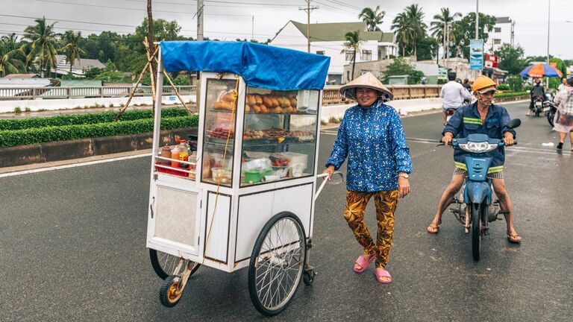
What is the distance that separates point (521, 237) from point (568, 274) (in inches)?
46.0

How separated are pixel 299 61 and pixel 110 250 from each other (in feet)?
8.84

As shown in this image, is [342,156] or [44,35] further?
[44,35]

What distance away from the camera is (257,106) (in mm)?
3988

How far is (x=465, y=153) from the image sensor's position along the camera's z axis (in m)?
5.70

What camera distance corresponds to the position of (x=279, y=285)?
4.15 metres

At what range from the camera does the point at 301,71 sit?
4164 millimetres

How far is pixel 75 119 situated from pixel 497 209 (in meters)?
10.4

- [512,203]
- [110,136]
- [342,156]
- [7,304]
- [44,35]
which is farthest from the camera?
[44,35]

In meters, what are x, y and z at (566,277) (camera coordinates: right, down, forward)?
(2.48, 1.03, 4.84)

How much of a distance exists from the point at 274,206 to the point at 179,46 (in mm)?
1364

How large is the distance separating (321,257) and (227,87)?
2.15 metres

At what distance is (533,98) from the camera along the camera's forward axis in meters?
25.9

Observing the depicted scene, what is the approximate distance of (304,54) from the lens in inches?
162

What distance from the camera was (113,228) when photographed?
238 inches

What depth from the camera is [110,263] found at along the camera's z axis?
4.93 metres

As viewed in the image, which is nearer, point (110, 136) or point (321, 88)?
point (321, 88)

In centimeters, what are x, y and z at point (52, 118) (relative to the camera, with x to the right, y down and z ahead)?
(-546, -100, 1277)

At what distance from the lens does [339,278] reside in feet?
15.5

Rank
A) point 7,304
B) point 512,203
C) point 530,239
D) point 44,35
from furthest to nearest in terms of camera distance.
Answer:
point 44,35
point 512,203
point 530,239
point 7,304

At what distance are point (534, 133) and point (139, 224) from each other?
49.9ft

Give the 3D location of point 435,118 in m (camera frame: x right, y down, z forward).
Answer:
(6.38, -1.81, 23.42)

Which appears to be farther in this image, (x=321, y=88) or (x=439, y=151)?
(x=439, y=151)
